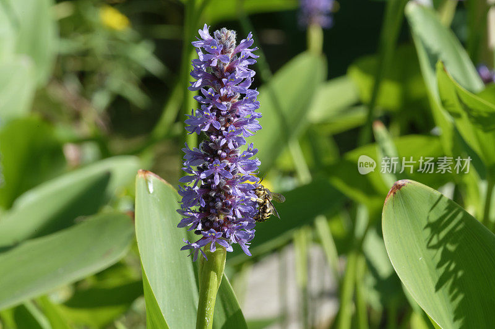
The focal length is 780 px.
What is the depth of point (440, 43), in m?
0.351
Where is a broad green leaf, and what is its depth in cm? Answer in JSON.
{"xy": [287, 104], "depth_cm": 40.3}
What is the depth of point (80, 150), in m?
0.541
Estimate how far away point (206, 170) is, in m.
0.251
